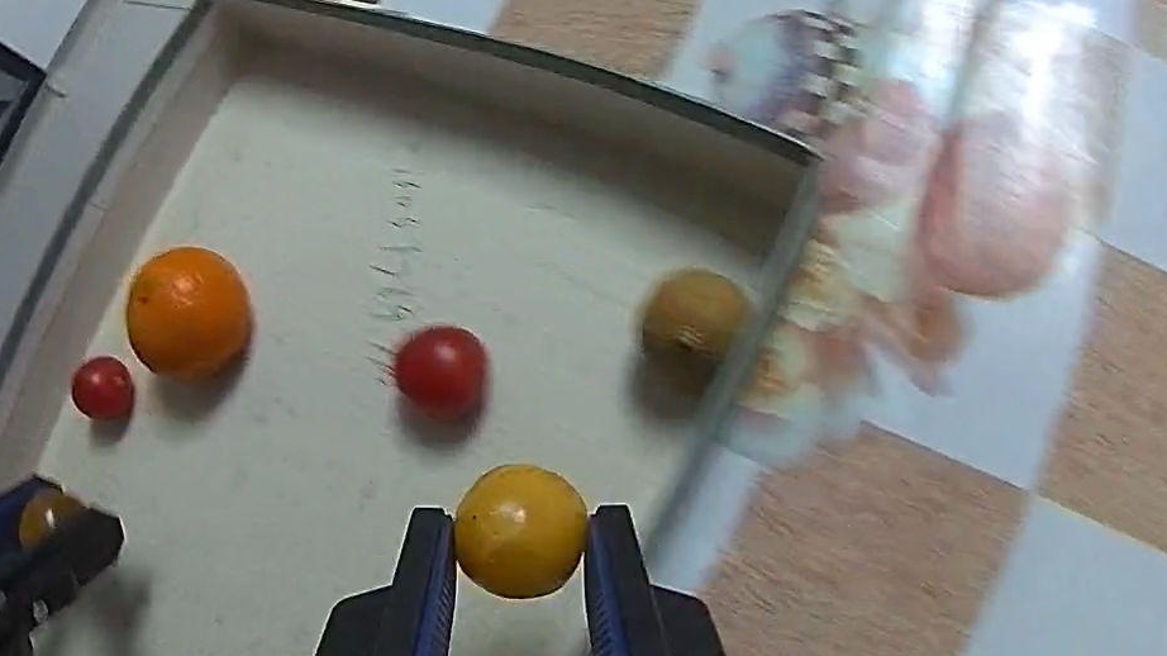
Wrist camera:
Operator: If the orange located at (186,299) were packed so it is in the same image column as the yellow tomato located at (523,522), would that mean pushing it left?
Robot: no
Operator: Suppose the yellow tomato located at (523,522) stays put and the orange located at (186,299) is blown toward it. Would the orange located at (186,299) drift to the right in the photo?
Robot: yes
Operator: First claim: the yellow tomato located at (523,522) is closer to the camera than the red tomato located at (439,367). Second claim: the red tomato located at (439,367) is closer to the camera than the yellow tomato located at (523,522). Which should be rejected, the second claim or the first claim?
Robot: the second claim
